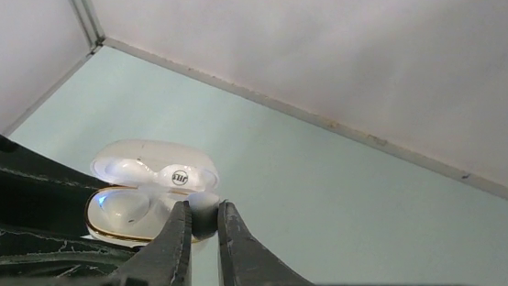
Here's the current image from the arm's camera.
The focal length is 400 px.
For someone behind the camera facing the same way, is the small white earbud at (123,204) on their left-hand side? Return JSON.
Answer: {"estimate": "yes"}
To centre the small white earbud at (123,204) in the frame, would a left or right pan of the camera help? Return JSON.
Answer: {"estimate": "left"}
